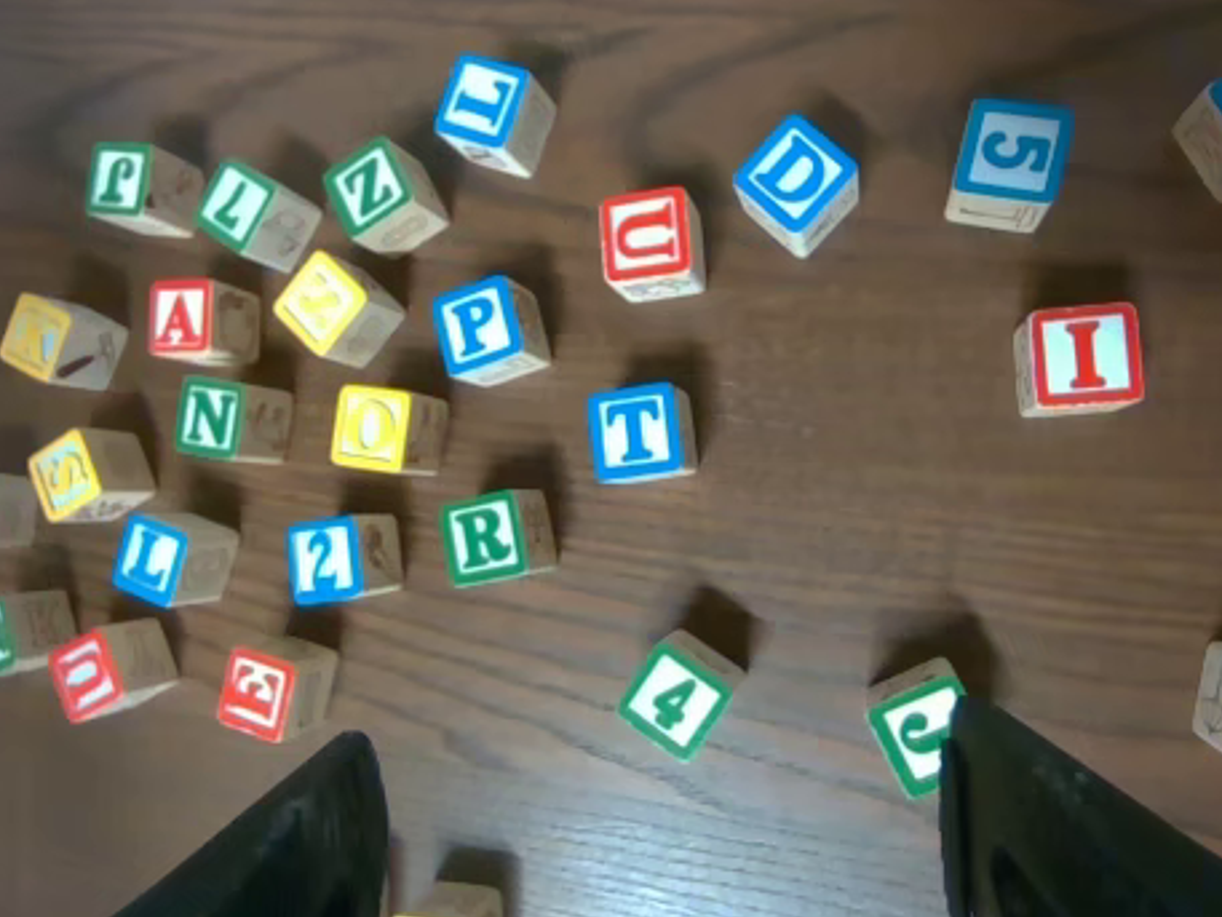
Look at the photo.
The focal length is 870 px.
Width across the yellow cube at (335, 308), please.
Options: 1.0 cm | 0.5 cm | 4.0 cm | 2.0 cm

4.0 cm

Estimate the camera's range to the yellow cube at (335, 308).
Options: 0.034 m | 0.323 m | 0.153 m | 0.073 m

0.323 m

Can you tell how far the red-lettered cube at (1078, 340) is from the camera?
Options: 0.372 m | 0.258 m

0.258 m

